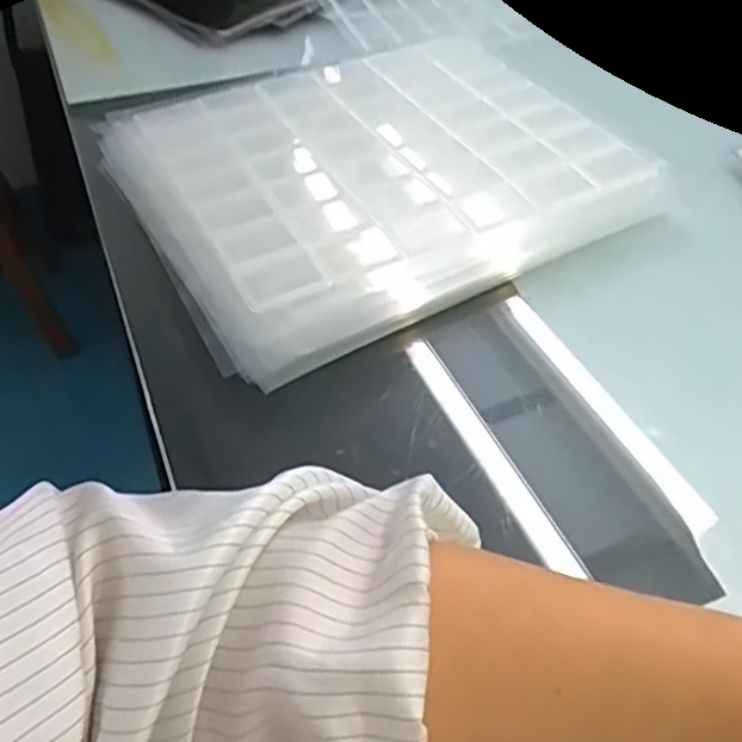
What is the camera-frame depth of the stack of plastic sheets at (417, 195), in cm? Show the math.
Opposite edges: (222, 370), (665, 167)
Actual span across the line of sight ≈ 29.4 cm
Span in the image = sqrt((665 - 222)^2 + (370 - 167)^2) = 487 px
Focal length ≈ 730 px
Distance from the camera = focal length * actual span / span in the image = 730 * 29.4 / 487 = 44.1 cm
